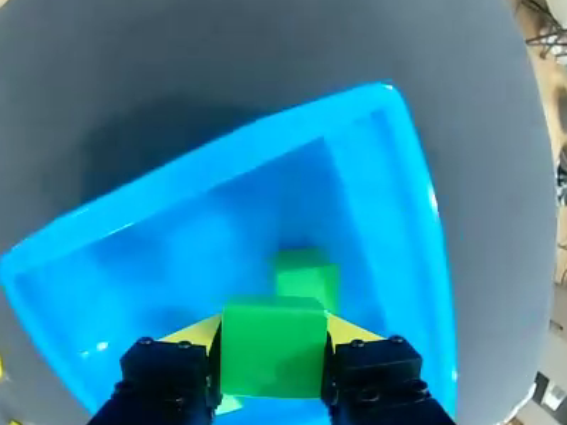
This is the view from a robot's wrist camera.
How far is the spot at pixel (350, 272) from where the picture was taken? (Unit: mm)
177 mm
How far is the spot at pixel (162, 354) from where the picture was taken? (Unit: mm)
76 mm
How far is the spot at pixel (409, 77) from where the picture was taken? (Unit: mm)
164 mm
How far is the spot at pixel (368, 215) from where the picture was taken? (Unit: mm)
150 mm
